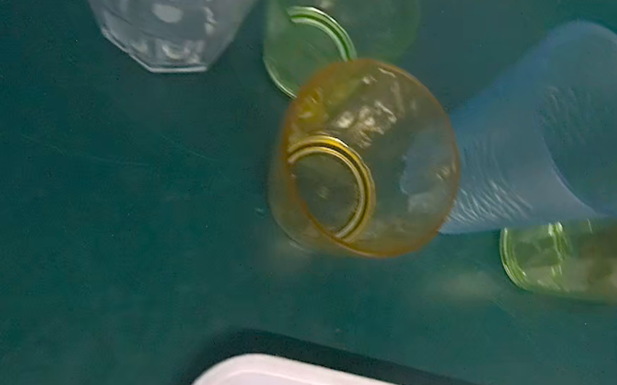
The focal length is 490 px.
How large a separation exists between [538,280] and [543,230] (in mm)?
42

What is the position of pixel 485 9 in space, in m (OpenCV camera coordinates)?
(0.138, -0.131, 0.355)

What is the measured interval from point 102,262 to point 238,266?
6.2 cm

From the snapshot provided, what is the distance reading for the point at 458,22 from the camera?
345 millimetres

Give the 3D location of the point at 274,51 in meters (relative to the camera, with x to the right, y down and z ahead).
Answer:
(-0.015, -0.074, 0.290)

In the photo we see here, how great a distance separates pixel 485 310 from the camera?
313 mm

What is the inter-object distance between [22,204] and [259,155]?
0.107m

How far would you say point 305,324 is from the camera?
28.2 cm

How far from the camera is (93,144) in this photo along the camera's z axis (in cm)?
27.4

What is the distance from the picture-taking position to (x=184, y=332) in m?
0.268

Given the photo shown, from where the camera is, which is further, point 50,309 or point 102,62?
point 102,62

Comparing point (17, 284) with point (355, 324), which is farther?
point (355, 324)

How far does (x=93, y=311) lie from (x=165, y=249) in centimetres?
3.9

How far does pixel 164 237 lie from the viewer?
0.897ft

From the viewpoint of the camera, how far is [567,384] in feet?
1.048

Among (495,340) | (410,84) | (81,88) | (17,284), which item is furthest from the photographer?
(495,340)

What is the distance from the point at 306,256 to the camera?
289 millimetres
